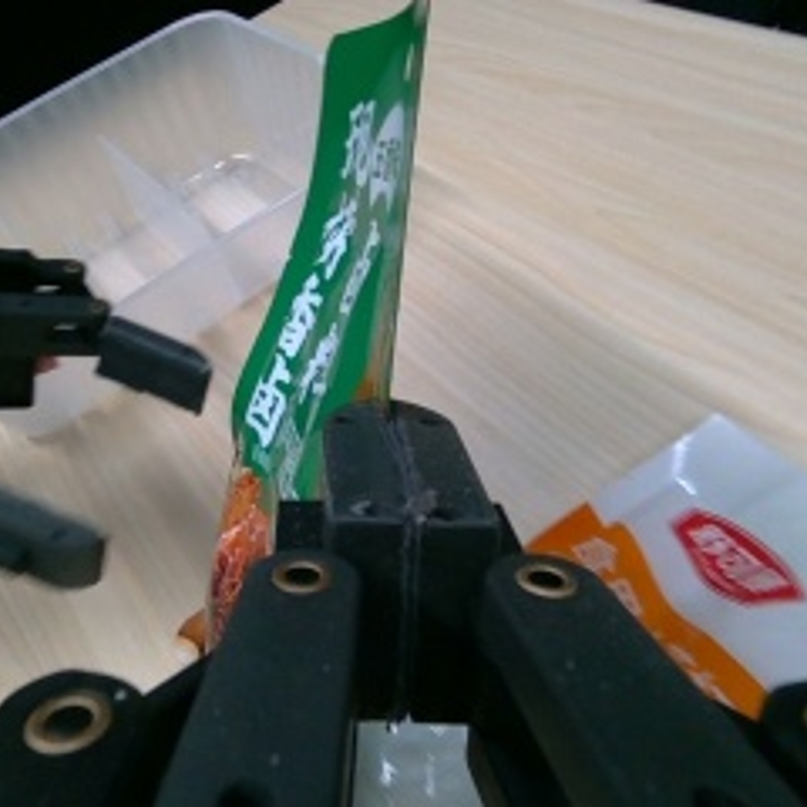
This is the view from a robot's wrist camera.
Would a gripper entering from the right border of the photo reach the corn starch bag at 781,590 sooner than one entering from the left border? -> Yes
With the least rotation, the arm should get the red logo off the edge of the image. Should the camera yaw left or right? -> Left
